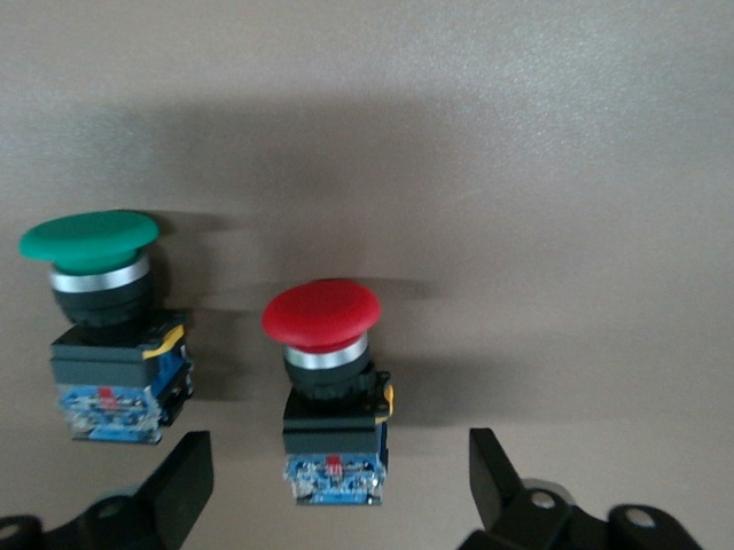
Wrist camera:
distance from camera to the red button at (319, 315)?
From where the picture was taken, the red button at (319, 315) is about 14.0 cm away.

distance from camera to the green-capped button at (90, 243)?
From where the picture was taken, the green-capped button at (90, 243) is about 13.4 cm away.

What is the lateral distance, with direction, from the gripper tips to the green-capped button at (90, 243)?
I need to move sideways to line up with the green-capped button at (90, 243), and the move is 7.5 cm to the left.

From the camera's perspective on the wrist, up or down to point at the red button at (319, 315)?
To line up on the red button at (319, 315), the camera view shows the gripper should go up.

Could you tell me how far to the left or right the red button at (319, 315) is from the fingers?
The lateral shift required before the jaws line up with the red button at (319, 315) is 0.5 cm to the left.

